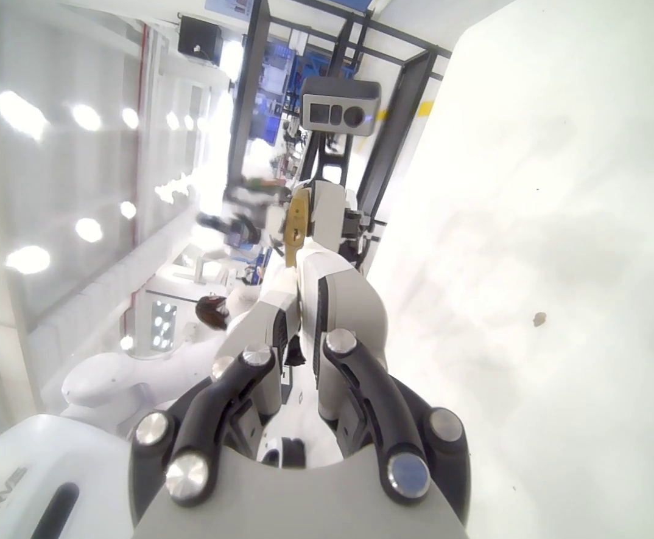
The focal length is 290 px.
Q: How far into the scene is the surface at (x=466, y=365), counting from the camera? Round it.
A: 0.3 m
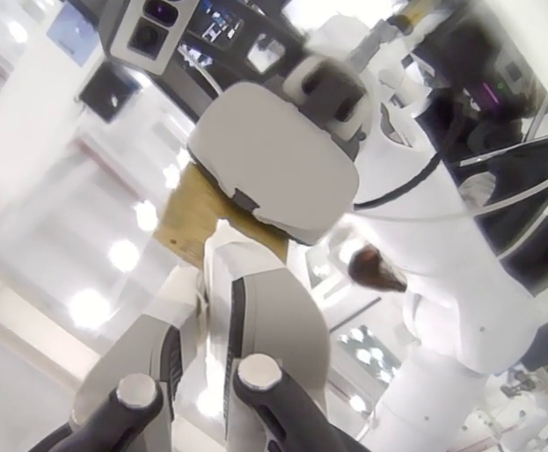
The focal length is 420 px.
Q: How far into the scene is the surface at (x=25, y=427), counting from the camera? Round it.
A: 3.0 m
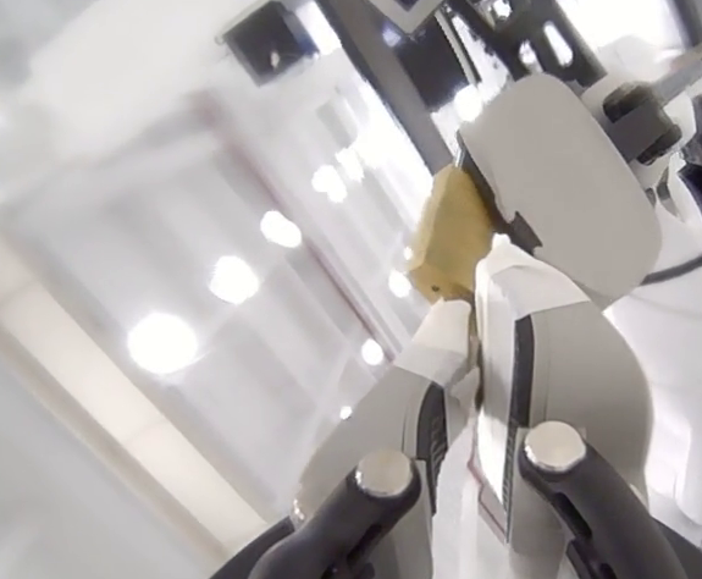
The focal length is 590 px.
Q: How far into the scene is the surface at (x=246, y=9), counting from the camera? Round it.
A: 4.2 m
